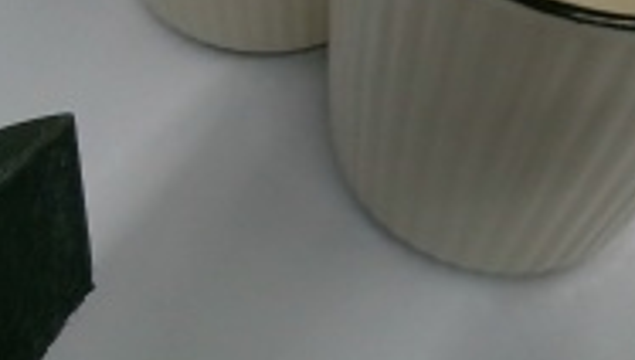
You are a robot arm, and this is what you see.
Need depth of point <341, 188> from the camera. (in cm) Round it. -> approximately 19 centimeters
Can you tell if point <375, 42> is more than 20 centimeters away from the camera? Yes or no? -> no
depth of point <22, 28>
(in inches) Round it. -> approximately 8 inches
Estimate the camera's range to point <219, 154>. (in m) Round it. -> approximately 0.19 meters
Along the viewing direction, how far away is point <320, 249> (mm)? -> approximately 182 millimeters
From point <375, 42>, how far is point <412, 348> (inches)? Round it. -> approximately 3 inches
